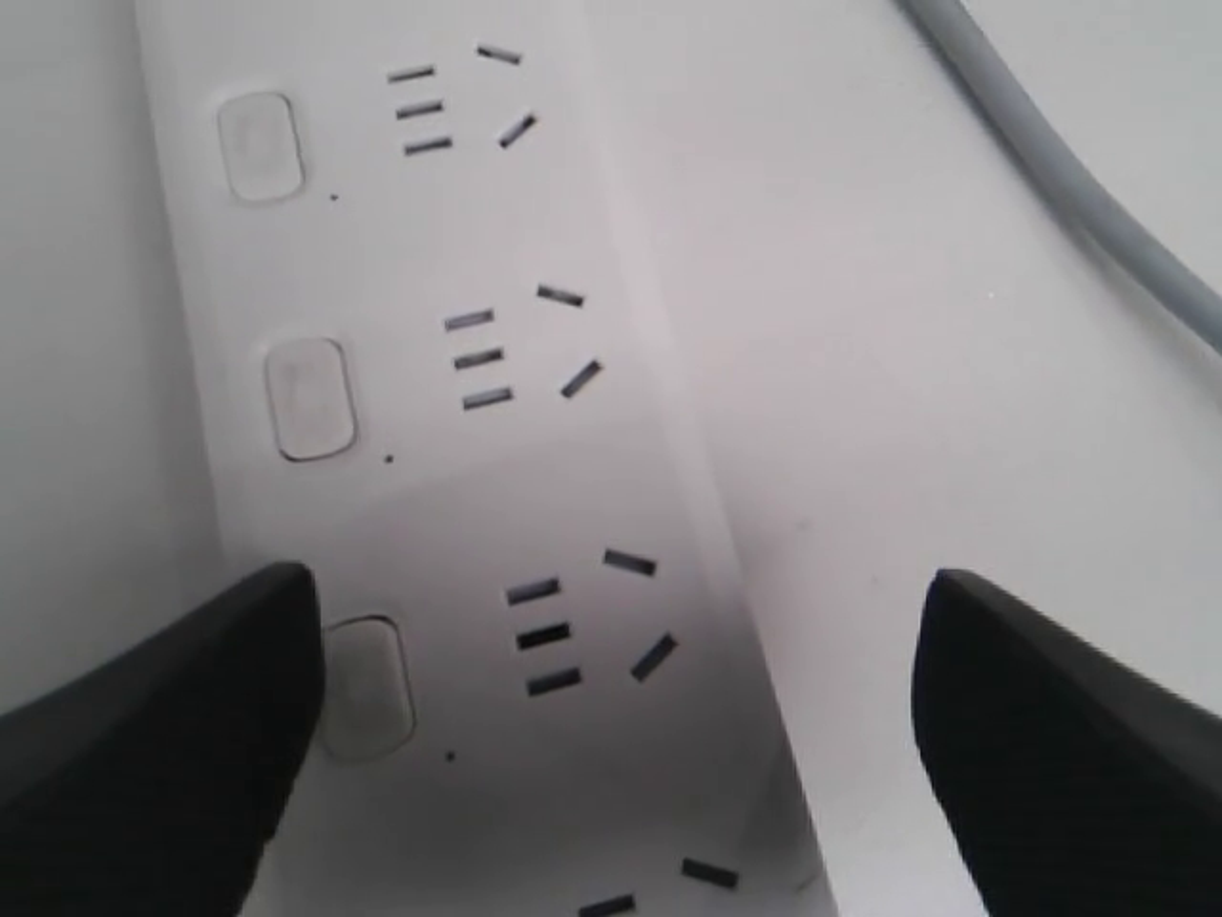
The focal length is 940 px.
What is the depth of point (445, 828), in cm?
12.9
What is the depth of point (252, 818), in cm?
10.2
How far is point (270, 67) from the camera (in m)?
0.160
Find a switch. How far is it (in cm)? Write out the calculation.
Location: (365, 688)
Opposite edges: (366, 618), (366, 761)
Size in pixels = 761 - 618 = 143 px
True size ≈ 1.9 cm
Depth = focal length · true size / size in pixels = 940 · 1.9 / 143 = 12.5 cm
